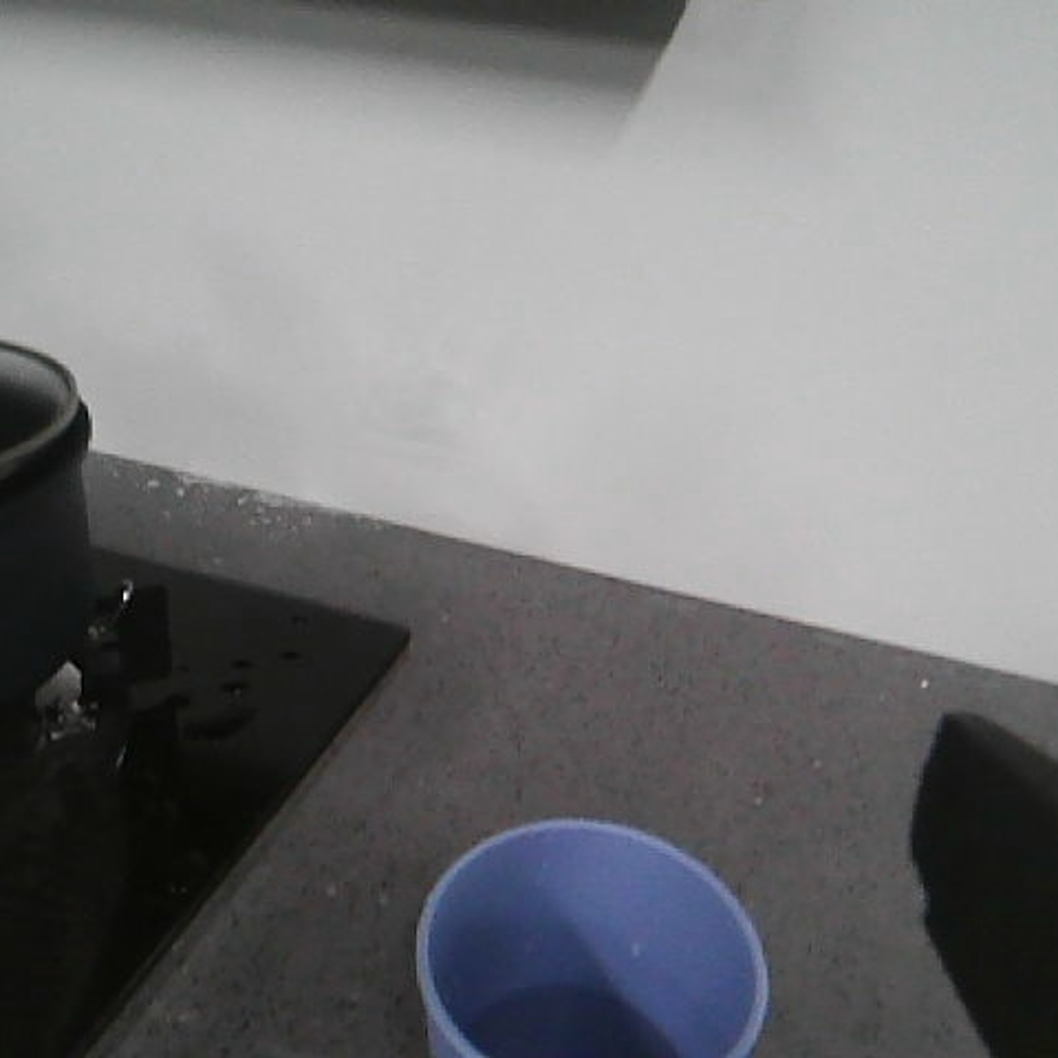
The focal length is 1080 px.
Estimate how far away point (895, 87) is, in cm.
46.5
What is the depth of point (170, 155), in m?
0.58
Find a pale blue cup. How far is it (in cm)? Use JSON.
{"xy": [576, 937], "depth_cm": 30.0}
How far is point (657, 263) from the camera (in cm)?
52.5
